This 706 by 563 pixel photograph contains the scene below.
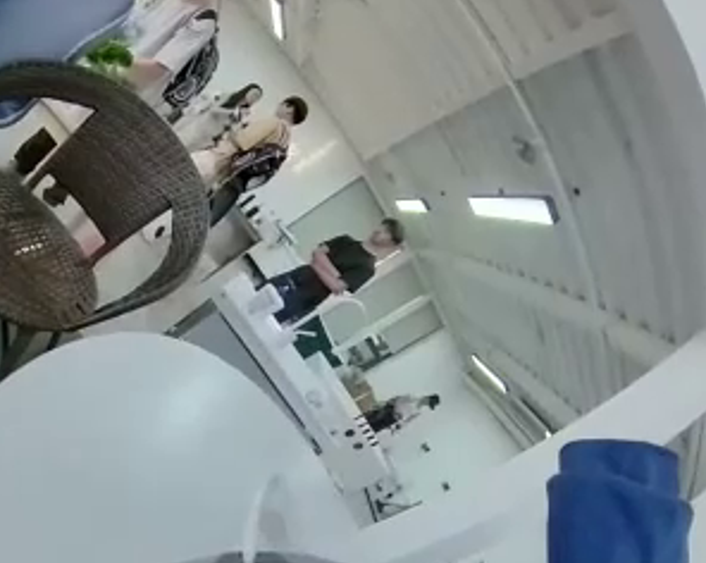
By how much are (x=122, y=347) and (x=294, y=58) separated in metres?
6.400

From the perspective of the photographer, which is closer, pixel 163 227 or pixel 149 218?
pixel 149 218

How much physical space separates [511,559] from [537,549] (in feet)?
1.207

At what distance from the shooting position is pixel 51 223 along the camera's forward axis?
0.614 meters

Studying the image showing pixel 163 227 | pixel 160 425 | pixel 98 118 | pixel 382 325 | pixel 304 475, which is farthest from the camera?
pixel 382 325

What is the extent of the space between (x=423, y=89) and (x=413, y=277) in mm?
3215

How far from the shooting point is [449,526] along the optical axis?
1.370m

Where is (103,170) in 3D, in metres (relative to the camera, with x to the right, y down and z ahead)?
(-0.522, -0.279, 0.686)

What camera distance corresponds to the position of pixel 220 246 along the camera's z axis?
3.568 meters

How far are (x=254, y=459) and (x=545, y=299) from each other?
389.7cm

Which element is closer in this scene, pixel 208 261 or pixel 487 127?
pixel 487 127

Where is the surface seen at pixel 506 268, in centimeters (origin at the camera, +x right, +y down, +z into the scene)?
(179.6, -19.8, 439.5)

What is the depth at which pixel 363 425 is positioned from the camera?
3.603m

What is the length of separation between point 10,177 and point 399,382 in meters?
6.142

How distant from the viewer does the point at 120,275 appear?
81.93 inches

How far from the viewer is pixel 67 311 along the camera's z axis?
49.8 centimetres

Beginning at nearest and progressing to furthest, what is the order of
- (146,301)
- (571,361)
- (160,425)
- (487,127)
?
(160,425) → (146,301) → (487,127) → (571,361)

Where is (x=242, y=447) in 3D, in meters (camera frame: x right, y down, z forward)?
(-0.087, 0.134, 0.261)

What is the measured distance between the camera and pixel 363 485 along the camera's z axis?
3.677 metres

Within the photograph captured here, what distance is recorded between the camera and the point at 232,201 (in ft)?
9.392

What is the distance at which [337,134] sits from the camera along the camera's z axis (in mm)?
5913

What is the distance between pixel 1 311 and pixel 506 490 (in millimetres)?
1821

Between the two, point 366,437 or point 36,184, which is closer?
point 36,184
